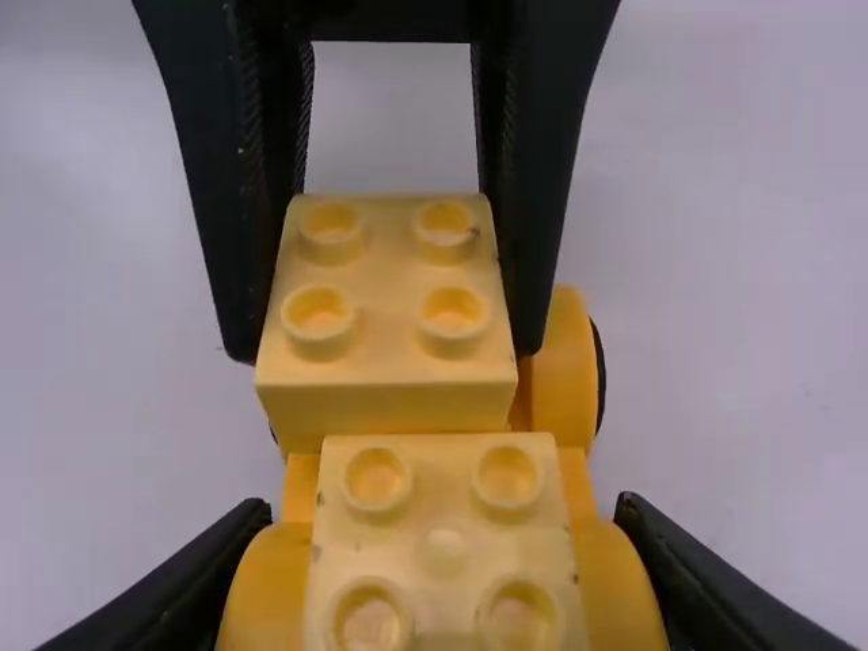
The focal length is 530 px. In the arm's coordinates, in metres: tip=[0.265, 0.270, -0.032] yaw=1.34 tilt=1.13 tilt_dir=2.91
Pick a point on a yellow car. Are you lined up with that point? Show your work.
Yellow car: at (267, 590)
Where the gripper would land if it went straight down: (439, 526)
Error right in the image ≈ -0.021 m
Error up in the image ≈ -0.016 m
Image right, in the arm's axes = (cos(yaw), sin(yaw)) = (cos(1.34), sin(1.34)) = (0.229, 0.973)
Image up, in the arm's axes = (-sin(yaw), cos(yaw)) = (-0.973, 0.229)
Move = error right × image right + error up × image up = -0.021 × (0.229, 0.973) + (-0.016) × (-0.973, 0.229) = (0.011, -0.024) m
Target = tip + move = (0.265, 0.270) + (0.011, -0.024) = (0.276, 0.246) m
Length of the move = √(0.011² + (-0.024)²) = 0.026 m
Lined up (within 0.02 m)? 0.026 ≥ 0.02, so no
